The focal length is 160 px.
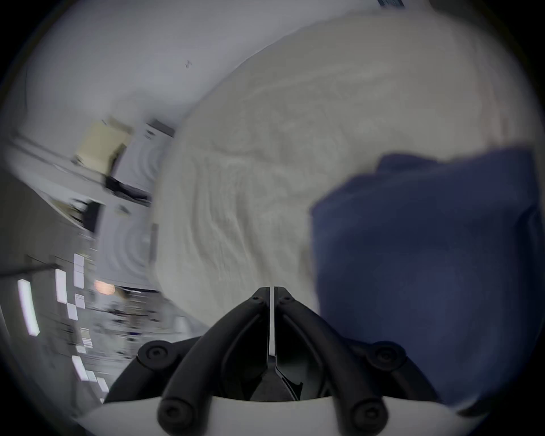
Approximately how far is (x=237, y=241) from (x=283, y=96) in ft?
0.956

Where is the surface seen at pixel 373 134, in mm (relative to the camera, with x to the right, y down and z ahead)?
(103, -86, 130)

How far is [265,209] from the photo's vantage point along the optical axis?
229mm

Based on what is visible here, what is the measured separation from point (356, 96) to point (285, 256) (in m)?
0.224

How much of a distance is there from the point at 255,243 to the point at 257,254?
1.7 cm

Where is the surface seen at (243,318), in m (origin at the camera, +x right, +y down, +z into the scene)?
(-0.014, 0.048, 0.067)

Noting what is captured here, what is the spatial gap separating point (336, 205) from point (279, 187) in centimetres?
9.1

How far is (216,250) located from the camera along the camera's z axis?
0.318 meters

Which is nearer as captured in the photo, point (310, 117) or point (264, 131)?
point (310, 117)

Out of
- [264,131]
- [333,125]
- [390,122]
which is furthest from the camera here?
[264,131]

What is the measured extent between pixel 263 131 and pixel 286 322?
0.304m

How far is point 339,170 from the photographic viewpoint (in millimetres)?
155

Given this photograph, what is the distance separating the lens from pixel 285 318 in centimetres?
7.3

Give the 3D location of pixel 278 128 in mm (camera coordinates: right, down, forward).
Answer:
(9, -154, 248)

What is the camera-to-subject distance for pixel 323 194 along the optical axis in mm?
164

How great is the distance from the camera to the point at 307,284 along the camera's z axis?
0.549 ft

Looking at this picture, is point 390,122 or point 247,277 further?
point 247,277

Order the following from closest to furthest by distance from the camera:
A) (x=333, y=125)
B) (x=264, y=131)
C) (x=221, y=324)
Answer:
(x=221, y=324)
(x=333, y=125)
(x=264, y=131)

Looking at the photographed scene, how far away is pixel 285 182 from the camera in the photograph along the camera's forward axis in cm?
21.1

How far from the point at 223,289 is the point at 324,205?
0.237 metres

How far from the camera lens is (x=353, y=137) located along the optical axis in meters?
0.147

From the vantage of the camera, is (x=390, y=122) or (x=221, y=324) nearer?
(x=221, y=324)

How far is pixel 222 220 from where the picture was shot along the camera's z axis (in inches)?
12.78
